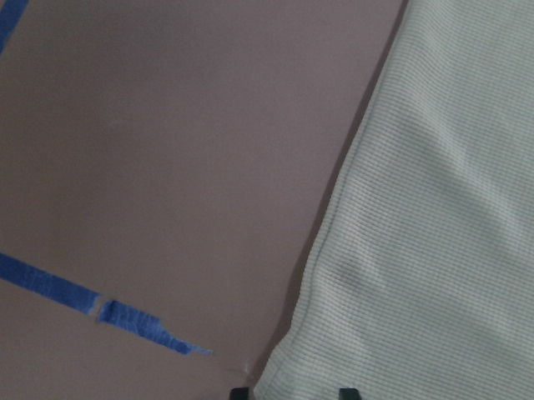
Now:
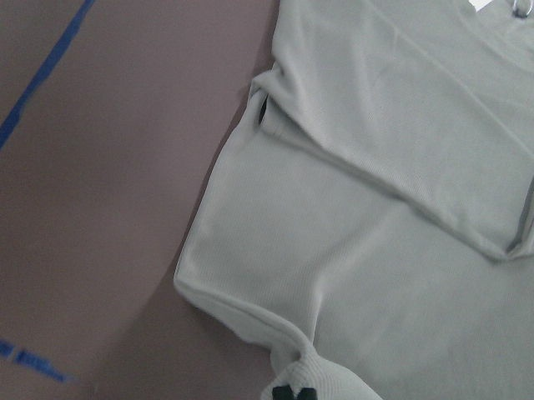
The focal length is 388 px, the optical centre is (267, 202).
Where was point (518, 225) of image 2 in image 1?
out of view
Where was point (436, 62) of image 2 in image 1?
out of view
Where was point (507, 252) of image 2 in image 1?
out of view
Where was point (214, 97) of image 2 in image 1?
out of view
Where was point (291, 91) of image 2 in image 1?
out of view
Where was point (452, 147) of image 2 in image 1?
out of view
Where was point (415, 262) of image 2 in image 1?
out of view
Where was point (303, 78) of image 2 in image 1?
out of view
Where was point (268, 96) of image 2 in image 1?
out of view
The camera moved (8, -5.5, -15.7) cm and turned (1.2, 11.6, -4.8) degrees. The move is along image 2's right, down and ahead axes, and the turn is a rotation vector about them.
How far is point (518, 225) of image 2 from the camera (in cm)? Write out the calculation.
Match in image 1: out of view, so can't triangulate
Depth ≈ 43.0 cm
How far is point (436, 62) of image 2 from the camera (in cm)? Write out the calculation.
Match in image 1: out of view, so can't triangulate
Depth ≈ 42.1 cm
